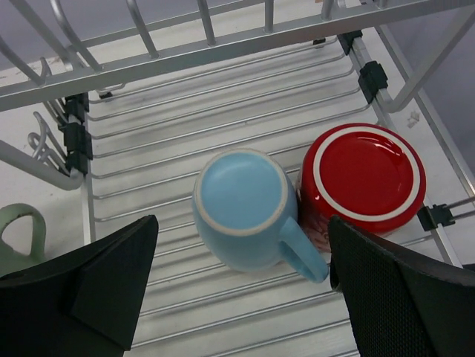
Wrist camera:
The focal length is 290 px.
From the viewpoint of someone looking back toward the camera, is the red cup at (361, 174) on their left or right? left
Which side of the red cup at (361, 174), right or left from the camera's view, can a gripper come in from sideways with no risk of bumping the sage green mug at (13, 260)? right
I want a half-size crop that includes the sage green mug at (13, 260). Which half do I discard, left or right? right
